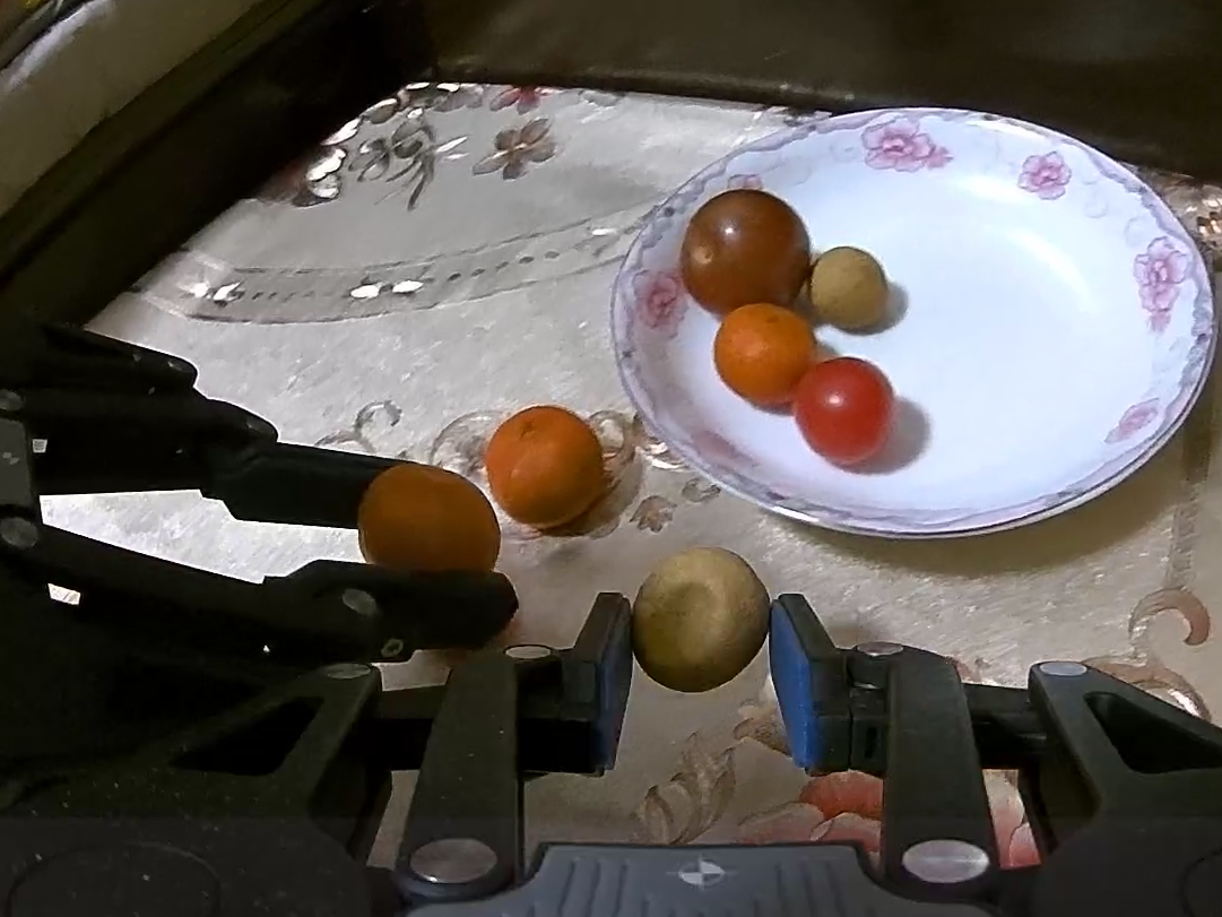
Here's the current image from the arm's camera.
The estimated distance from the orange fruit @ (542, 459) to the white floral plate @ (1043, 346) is 6.1 inches.
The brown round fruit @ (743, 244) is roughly 1.6 inches across.
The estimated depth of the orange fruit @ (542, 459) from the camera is 9.1 inches.
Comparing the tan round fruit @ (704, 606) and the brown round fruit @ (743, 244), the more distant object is the brown round fruit.
